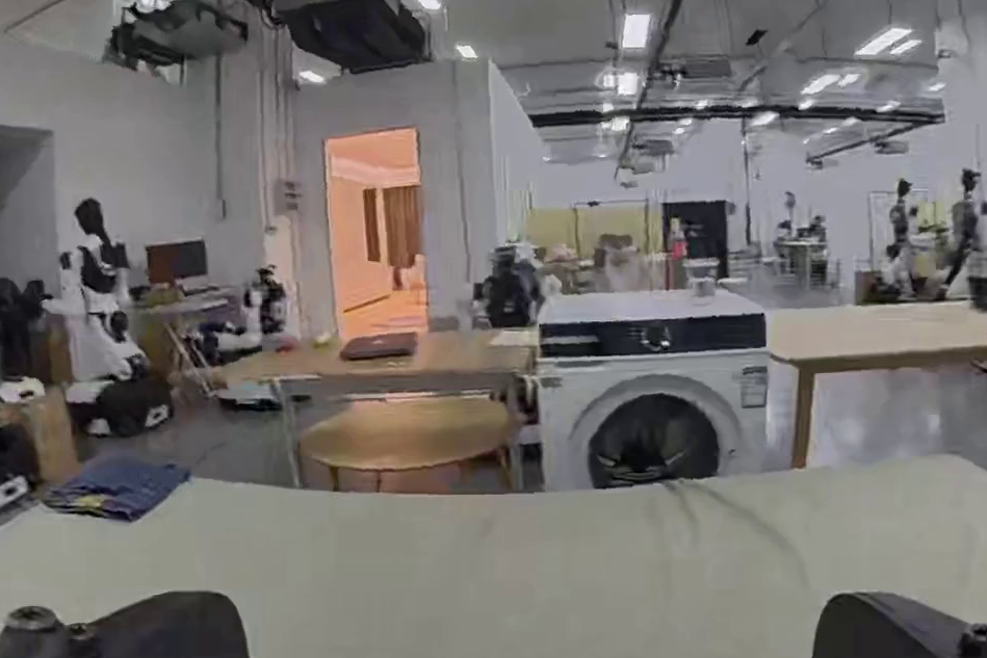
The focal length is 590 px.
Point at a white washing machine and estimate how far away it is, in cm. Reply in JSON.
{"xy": [656, 382], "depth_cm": 141.9}
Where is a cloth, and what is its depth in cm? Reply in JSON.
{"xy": [115, 487], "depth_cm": 100.4}
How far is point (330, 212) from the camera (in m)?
6.393
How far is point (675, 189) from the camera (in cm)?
756.1
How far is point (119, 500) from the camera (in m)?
0.963
